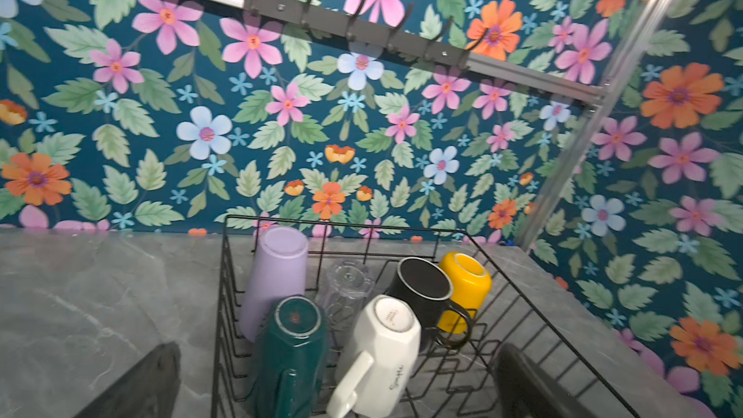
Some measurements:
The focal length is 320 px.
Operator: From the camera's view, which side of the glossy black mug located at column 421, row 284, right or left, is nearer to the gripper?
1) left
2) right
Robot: 1
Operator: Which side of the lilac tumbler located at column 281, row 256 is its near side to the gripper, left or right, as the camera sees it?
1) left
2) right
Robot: 2
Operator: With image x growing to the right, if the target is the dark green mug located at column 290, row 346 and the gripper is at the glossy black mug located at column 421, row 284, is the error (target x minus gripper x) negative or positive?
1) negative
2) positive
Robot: 1
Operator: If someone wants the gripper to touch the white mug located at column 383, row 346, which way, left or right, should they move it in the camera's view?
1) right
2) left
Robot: 1
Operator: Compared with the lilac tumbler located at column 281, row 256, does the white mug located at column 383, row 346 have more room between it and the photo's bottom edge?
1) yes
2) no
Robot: 2
